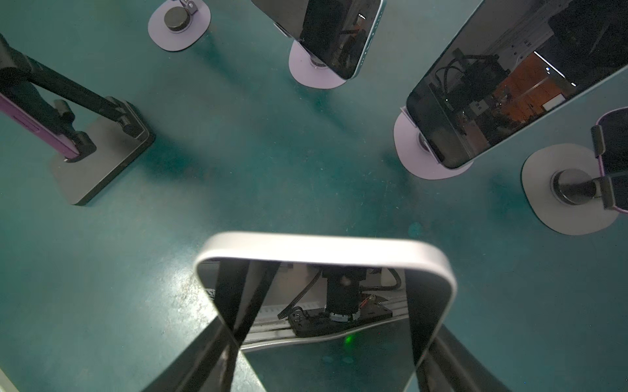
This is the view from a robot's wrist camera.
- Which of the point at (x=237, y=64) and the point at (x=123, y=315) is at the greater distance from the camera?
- the point at (x=237, y=64)
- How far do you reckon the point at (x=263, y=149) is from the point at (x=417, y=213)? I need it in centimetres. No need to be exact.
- approximately 18 cm
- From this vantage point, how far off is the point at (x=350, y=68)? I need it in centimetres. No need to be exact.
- approximately 19 cm
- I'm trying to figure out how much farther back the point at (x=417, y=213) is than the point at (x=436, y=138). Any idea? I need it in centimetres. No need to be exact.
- approximately 4 cm
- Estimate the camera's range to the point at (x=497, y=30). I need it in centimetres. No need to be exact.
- approximately 12 cm
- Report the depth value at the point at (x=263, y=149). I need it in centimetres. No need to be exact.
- approximately 25 cm
